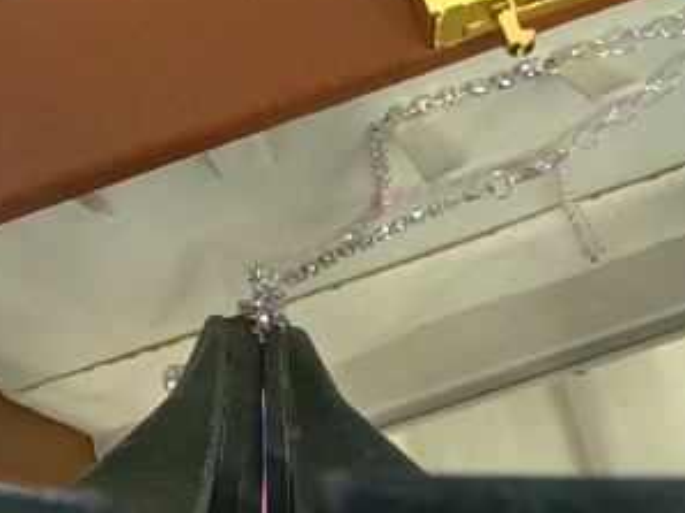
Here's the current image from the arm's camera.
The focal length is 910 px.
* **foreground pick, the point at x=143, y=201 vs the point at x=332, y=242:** the point at x=143, y=201
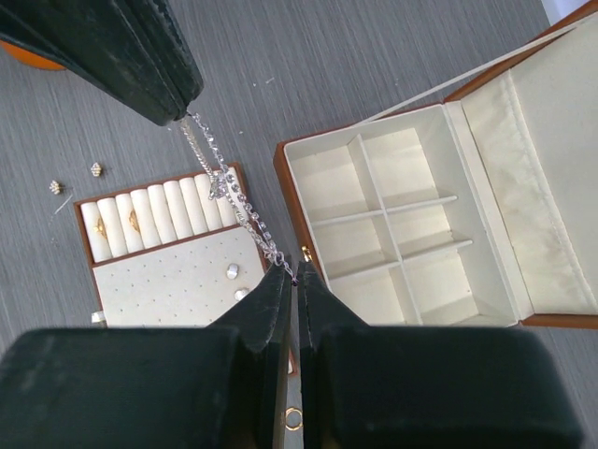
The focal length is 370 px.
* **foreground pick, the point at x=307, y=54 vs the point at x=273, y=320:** the point at x=273, y=320
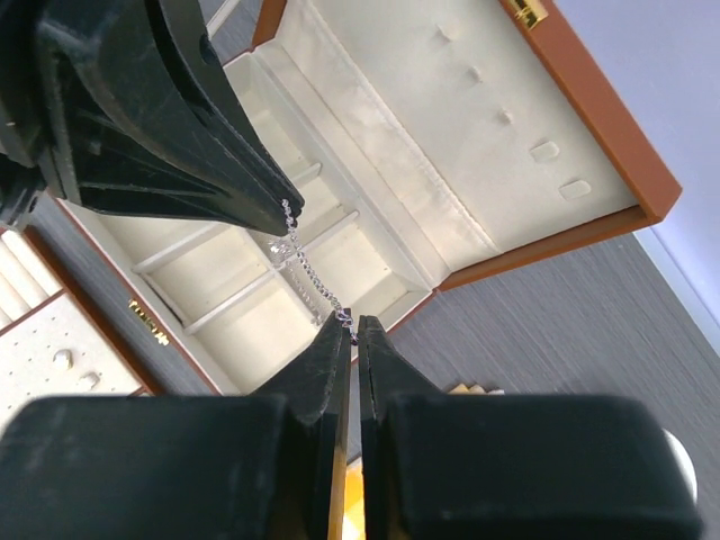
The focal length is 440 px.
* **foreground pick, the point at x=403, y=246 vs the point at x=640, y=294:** the point at x=403, y=246
